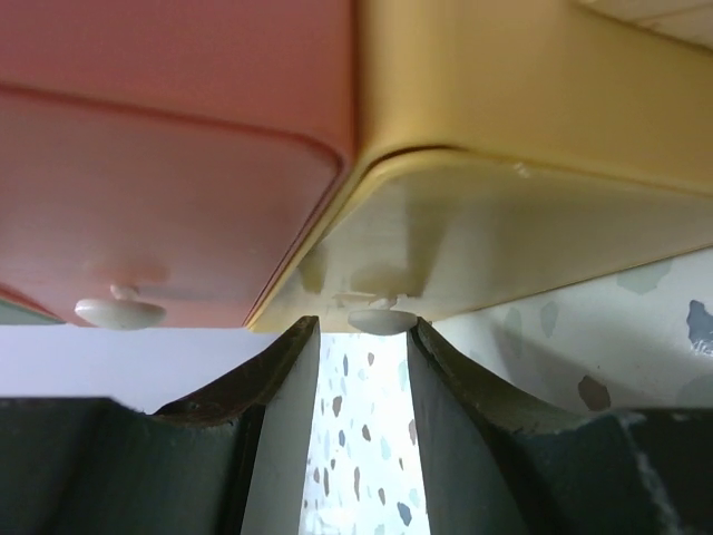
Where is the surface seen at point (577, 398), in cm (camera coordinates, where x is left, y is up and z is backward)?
(-5.5, -3.2, -11.3)

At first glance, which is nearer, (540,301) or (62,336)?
(540,301)

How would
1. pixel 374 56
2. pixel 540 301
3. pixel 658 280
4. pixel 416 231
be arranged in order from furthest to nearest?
pixel 540 301, pixel 658 280, pixel 416 231, pixel 374 56

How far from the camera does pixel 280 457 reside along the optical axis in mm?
84

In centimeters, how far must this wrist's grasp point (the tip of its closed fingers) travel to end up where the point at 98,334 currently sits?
56.6

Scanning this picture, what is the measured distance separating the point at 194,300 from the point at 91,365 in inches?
23.07

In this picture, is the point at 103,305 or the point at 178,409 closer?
the point at 178,409

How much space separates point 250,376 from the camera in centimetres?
9.2

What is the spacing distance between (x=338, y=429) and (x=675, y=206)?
0.293 meters

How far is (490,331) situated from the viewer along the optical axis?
0.495 feet

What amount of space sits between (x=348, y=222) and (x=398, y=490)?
0.187 metres

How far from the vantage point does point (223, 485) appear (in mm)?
58

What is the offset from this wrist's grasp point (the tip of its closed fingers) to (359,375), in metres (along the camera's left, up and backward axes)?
(0.003, -0.047, -0.133)

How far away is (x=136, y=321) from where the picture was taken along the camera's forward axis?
116 mm

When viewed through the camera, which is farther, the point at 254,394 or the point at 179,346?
the point at 179,346

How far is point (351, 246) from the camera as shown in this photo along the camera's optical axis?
0.077 meters

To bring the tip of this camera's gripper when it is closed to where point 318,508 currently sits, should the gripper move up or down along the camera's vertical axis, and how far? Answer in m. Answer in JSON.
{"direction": "down", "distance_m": 0.176}

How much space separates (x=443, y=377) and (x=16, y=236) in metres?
0.084

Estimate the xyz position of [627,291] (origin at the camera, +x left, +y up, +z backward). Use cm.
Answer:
(-6.1, -0.4, -10.1)

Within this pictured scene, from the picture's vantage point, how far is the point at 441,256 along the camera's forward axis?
8.4cm

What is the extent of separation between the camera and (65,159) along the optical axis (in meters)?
0.050

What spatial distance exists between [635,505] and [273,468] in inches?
2.46

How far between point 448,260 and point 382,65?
0.156ft

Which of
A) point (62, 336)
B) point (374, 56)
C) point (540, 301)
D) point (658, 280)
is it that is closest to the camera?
point (374, 56)

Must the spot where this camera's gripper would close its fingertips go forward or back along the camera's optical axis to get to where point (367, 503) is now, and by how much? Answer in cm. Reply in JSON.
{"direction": "forward", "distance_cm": 10.3}

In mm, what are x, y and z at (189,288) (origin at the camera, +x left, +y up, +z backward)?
(46, -4, -113)

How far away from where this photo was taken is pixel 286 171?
5.2cm
